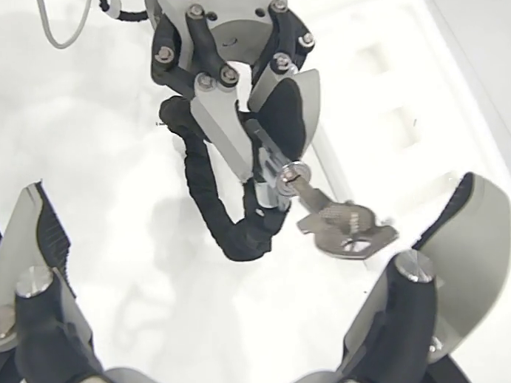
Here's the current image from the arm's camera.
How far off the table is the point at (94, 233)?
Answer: It's 0.0 centimeters up.
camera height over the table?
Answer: The camera is at 41.7 centimeters.
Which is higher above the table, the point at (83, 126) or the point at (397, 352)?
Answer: It's the point at (397, 352).
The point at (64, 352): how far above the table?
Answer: It's 34.0 centimeters up.
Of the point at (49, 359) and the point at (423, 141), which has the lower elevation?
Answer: The point at (423, 141) is lower.
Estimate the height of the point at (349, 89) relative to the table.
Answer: Its height is 2.7 centimeters.
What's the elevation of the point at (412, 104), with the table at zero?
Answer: Its height is 2.5 centimeters.
